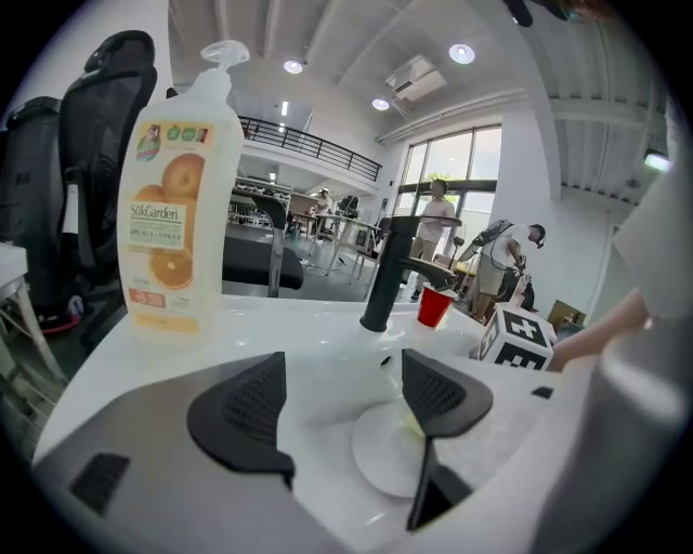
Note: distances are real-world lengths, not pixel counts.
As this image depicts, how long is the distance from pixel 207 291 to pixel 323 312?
0.17 m

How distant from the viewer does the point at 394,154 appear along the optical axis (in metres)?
5.11

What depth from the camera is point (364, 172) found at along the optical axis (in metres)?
5.63

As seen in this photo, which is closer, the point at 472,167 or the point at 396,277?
the point at 396,277

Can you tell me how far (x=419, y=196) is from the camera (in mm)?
4622

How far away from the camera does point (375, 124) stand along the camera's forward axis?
489.9 centimetres

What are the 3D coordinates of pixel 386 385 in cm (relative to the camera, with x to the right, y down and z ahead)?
(6.6, 17.8, 22.5)

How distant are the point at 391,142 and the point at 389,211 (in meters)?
2.88

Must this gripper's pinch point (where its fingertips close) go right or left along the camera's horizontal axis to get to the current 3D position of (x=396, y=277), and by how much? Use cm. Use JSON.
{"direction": "right", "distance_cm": 6.8}

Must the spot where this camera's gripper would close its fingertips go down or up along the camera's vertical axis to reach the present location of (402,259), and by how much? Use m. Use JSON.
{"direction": "up", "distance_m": 0.073}

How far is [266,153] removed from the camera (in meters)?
4.16

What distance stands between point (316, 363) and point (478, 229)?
4.37 meters

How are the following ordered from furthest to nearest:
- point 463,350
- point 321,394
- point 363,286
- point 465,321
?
point 363,286 → point 465,321 → point 463,350 → point 321,394

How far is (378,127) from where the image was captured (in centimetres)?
497.1

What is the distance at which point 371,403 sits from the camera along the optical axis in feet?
0.71

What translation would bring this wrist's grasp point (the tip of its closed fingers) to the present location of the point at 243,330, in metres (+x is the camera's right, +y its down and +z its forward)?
(-0.125, 0.013, 0.058)

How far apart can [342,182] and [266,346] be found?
6.31 meters

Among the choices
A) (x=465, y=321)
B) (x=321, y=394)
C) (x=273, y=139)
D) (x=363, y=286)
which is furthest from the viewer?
(x=273, y=139)

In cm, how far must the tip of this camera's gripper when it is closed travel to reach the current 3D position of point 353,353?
10.3

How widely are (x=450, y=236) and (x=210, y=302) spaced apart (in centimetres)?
459.1

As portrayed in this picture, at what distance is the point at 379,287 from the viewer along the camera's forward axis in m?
0.24

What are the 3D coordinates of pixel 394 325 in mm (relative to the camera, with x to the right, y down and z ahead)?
(91, 93, 279)

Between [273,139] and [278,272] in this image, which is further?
[273,139]

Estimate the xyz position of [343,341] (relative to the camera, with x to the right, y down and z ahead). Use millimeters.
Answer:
(0, 92, 210)

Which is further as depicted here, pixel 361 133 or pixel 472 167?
pixel 361 133

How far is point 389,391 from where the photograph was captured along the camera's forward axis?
22.6cm

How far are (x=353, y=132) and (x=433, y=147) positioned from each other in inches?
112.46
